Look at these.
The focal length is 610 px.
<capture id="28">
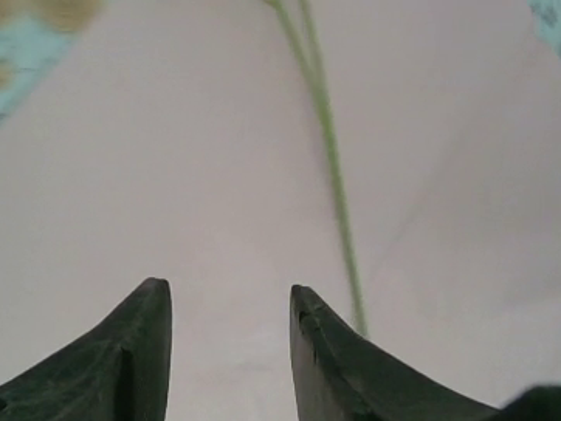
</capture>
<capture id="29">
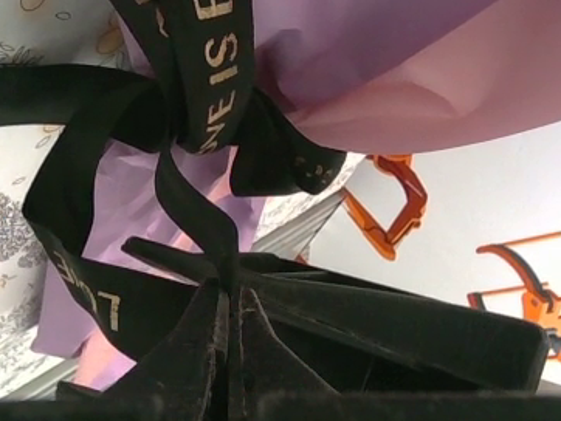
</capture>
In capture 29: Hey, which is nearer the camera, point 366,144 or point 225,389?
point 225,389
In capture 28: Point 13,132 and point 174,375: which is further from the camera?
point 174,375
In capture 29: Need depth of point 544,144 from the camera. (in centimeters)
72.0 cm
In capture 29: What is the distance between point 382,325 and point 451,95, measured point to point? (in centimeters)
6.7 cm
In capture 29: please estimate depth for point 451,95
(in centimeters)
16.4 cm
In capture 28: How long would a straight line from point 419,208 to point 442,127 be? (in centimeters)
6.5 cm
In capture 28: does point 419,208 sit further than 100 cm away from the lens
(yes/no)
no
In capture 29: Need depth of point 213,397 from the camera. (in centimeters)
7.8 cm
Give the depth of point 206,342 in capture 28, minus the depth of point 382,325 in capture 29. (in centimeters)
20.1 cm
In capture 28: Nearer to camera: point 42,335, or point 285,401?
point 42,335
